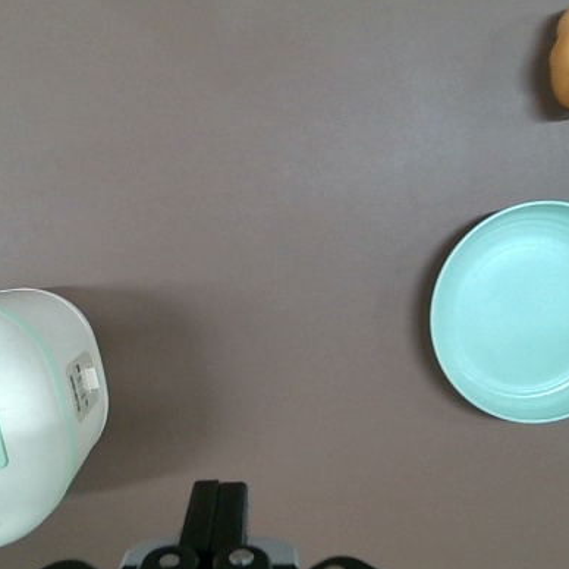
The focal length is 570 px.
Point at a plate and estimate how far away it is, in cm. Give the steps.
Position in the image: (541, 295)
Endpoints: (540, 201), (540, 421)
Size in the image = 421 − 201 = 220 px
Actual size ≈ 19.8 cm
Distance = focal length × actual size ÷ size in the image = 570 × 19.8 ÷ 220 = 51.3 cm
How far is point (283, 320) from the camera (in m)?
0.51
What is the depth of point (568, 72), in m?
0.45
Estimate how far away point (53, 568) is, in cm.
10.3
